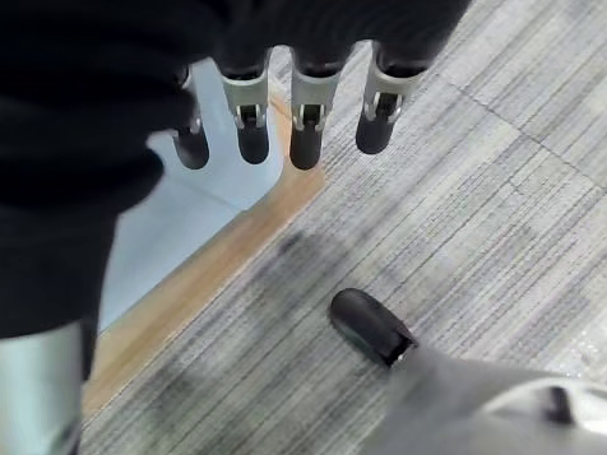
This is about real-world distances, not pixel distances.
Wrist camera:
The distance separating point (511, 72) and point (78, 363) is roughly 648 mm.
Seen from the camera, point (571, 200) lies at a depth of 593 mm.
Measured point to point, point (214, 37) and point (370, 351) are 532 mm apart.
The distance from point (571, 200) to point (174, 3) is 651 mm.
From the lens, point (511, 72) is about 591 mm away.
The camera is separated from point (78, 363) by 96 mm.
The camera depth at point (96, 269) is 87 mm.
In camera coordinates, point (214, 37) has a depth of 72 mm.
